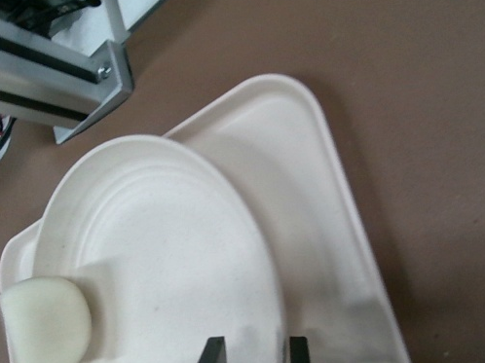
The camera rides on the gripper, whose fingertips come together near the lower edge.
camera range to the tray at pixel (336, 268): 17.5cm.
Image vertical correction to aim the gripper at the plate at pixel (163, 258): Up.
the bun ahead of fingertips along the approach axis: 5.1cm.
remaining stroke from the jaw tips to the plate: 6.1cm.
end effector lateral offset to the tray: 3.7cm to the right.
